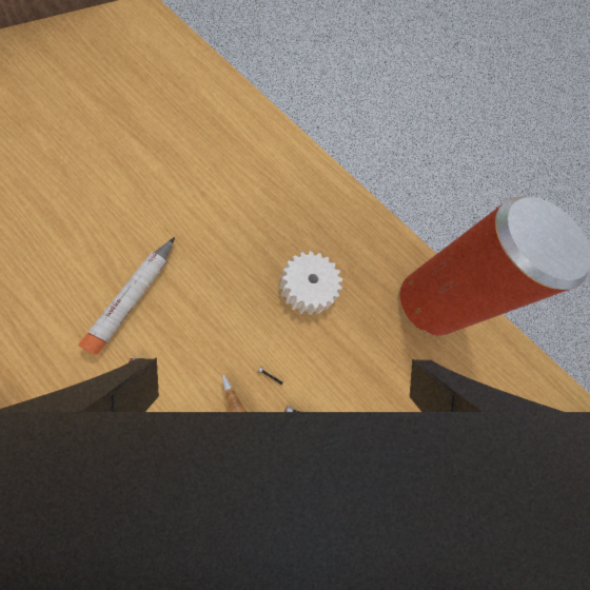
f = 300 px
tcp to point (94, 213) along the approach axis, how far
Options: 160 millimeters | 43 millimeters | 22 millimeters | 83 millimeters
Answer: 160 millimeters
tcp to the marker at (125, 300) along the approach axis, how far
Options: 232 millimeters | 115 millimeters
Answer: 115 millimeters
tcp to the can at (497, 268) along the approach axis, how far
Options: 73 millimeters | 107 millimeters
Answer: 73 millimeters
